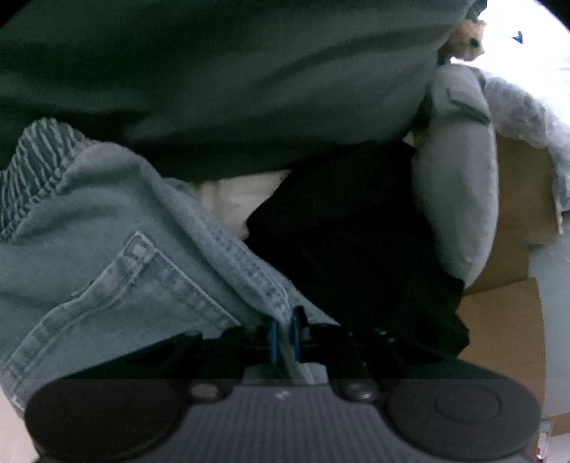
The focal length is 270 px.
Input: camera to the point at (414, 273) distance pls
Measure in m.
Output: It's roughly 0.213m from the lens.
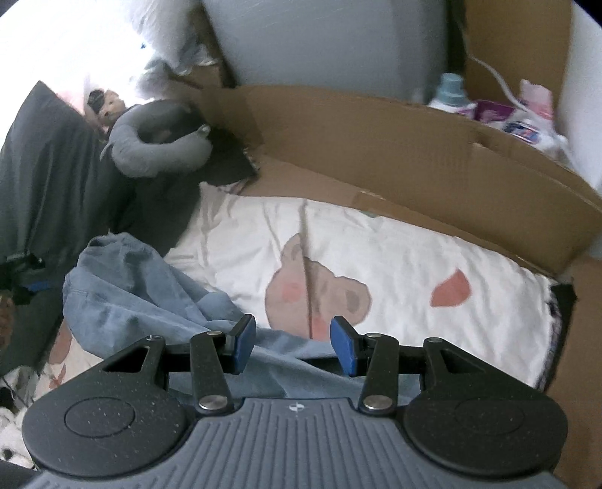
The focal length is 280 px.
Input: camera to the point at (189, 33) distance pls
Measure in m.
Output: It's roughly 0.435m from the lens.
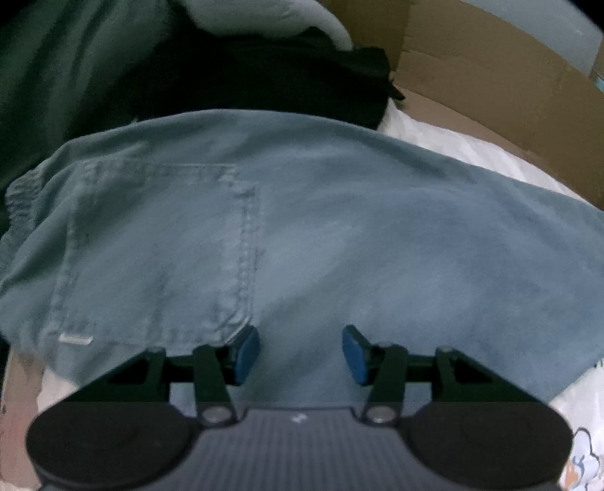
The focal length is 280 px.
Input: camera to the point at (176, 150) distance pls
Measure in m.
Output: It's roughly 0.224m from the lens.
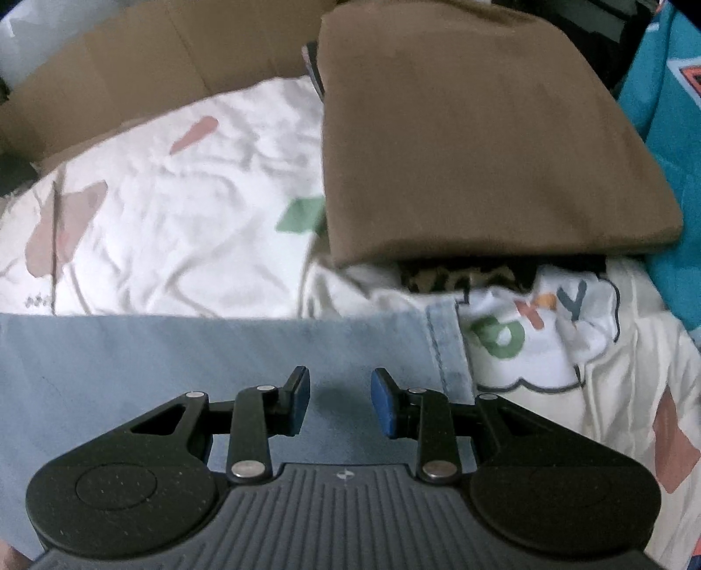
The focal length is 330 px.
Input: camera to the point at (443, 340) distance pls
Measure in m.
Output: It's roughly 0.181m from the lens.
